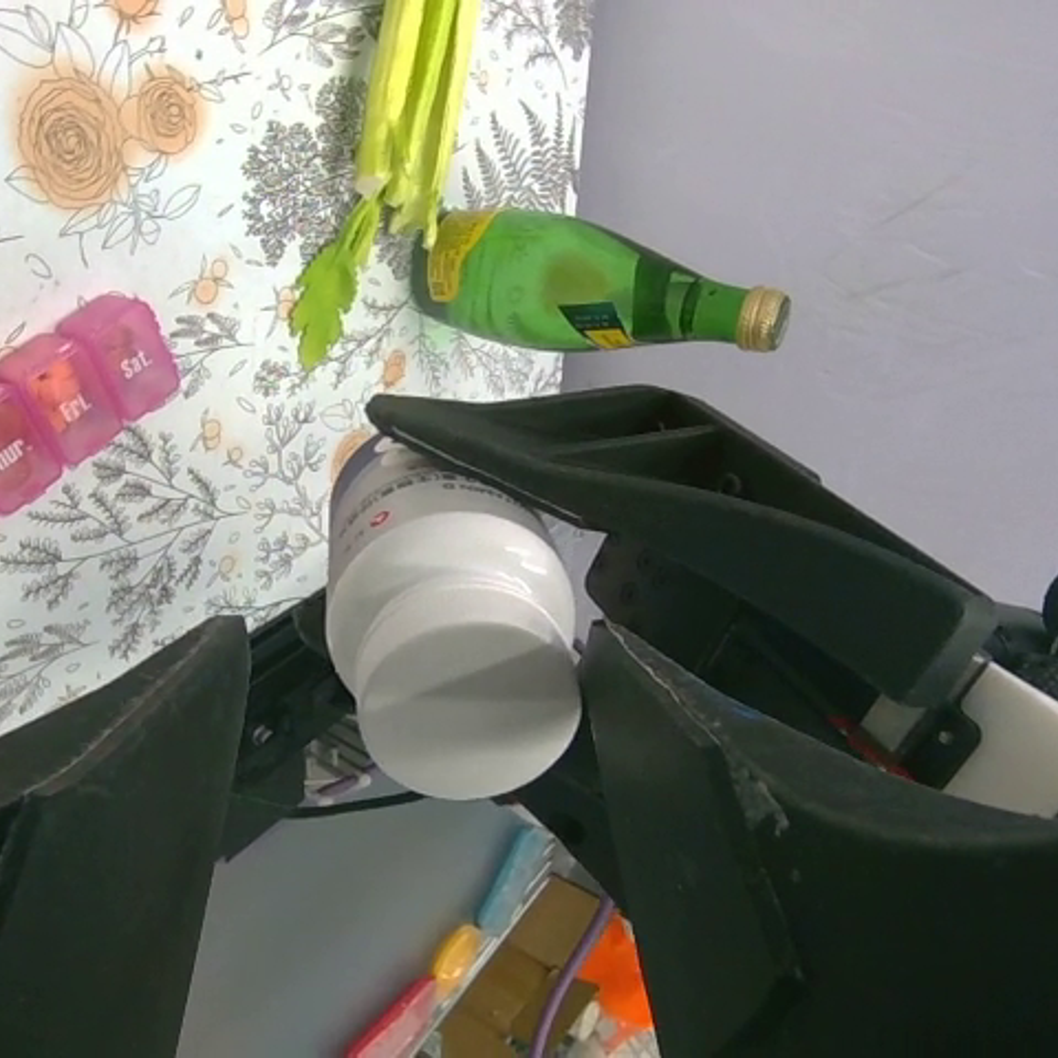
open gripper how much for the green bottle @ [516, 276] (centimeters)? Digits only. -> 5.6
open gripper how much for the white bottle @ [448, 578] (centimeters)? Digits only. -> 4.8
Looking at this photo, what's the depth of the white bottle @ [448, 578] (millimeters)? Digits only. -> 153
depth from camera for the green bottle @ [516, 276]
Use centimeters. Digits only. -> 41.9
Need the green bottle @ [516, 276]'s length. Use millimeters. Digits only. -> 187
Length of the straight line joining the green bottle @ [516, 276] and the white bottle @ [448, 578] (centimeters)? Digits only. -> 30.0
